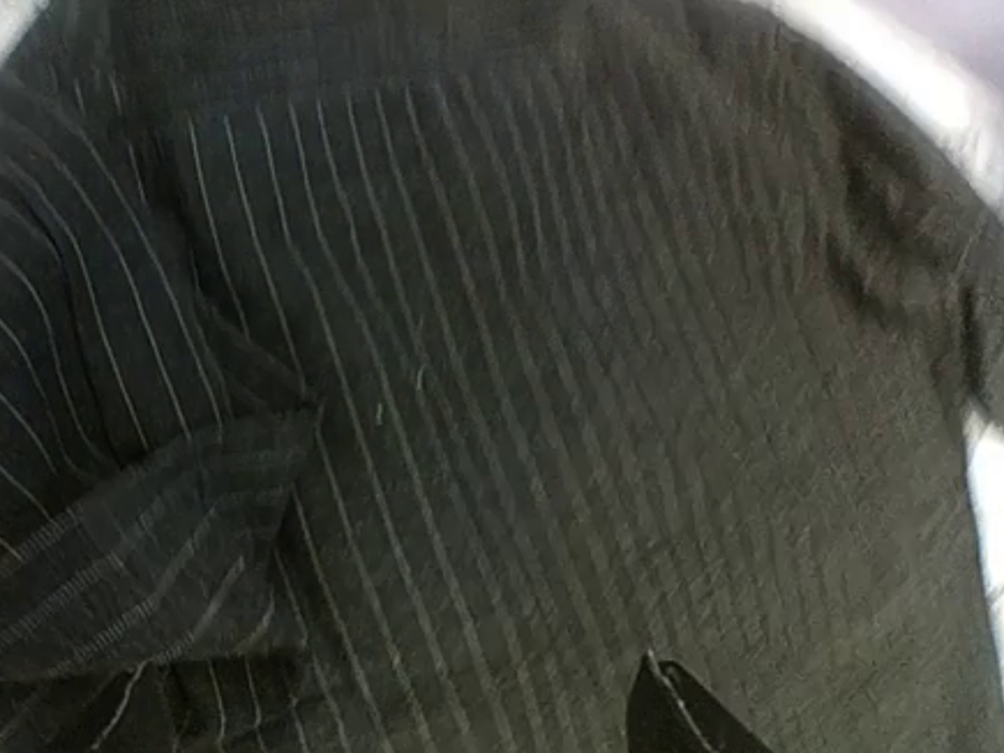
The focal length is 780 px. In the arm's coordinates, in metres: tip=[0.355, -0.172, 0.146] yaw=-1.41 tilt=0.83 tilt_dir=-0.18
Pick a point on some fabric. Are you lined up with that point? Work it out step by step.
Fabric: pixel (407, 319)
Where the gripper would land if lowered vertically: (264, 642)
Error right in the picture ≈ 0.047 m
Error up in the picture ≈ 0.098 m
Picture right, in the arm's axes = (cos(yaw), sin(yaw)) = (cos(-1.41), sin(-1.41)) = (0.160, -0.987)
Picture up, in the arm's axes = (-sin(yaw), cos(yaw)) = (0.987, 0.160)
Move = error right × picture right + error up × picture up = 0.047 × (0.160, -0.987) + 0.098 × (0.987, 0.160) = (0.104, -0.031) m
Target = tip + move = (0.355, -0.172) + (0.104, -0.031) = (0.459, -0.203) m
Distance to move = √(0.104² + (-0.031)²) = 0.109 m
Lined up (within 0.02 m)? 0.109 ≥ 0.02, so no
